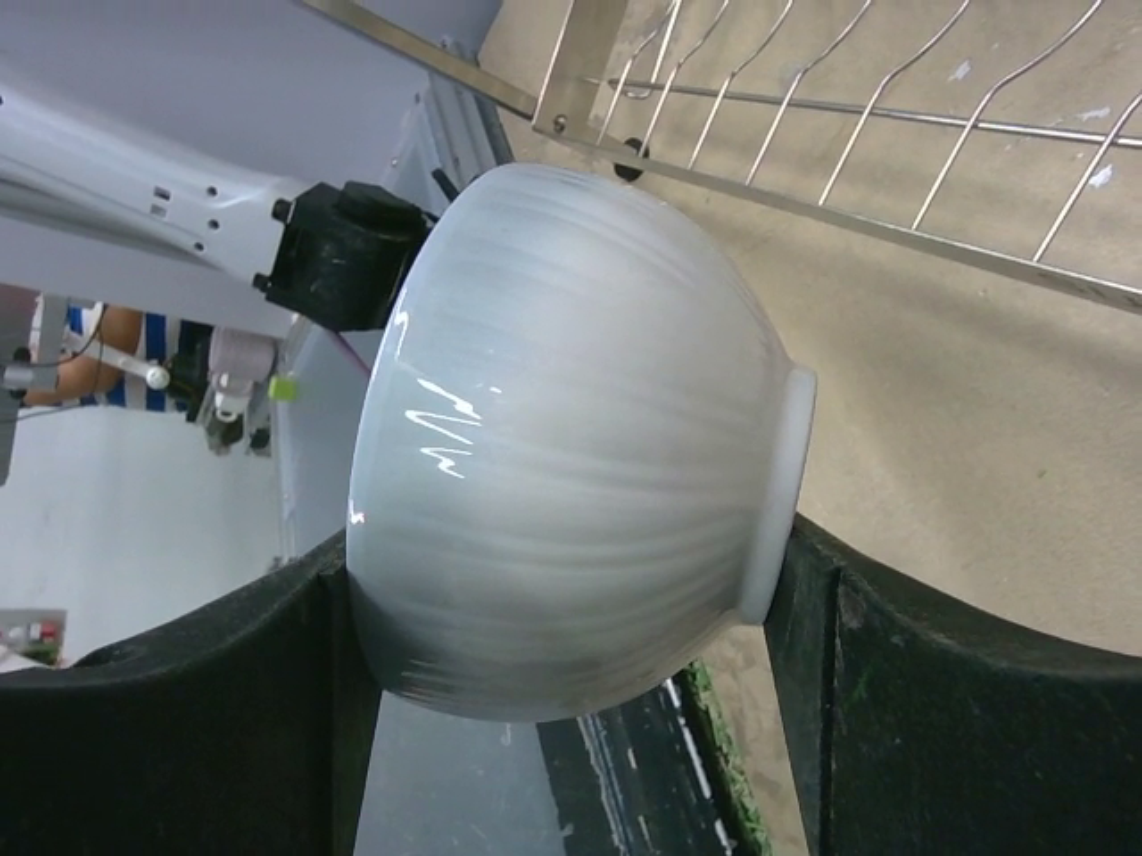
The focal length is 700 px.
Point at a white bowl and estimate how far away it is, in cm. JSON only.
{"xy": [571, 428], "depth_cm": 10.2}
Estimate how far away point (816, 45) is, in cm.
31.4
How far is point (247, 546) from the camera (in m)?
2.598
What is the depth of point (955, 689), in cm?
6.6
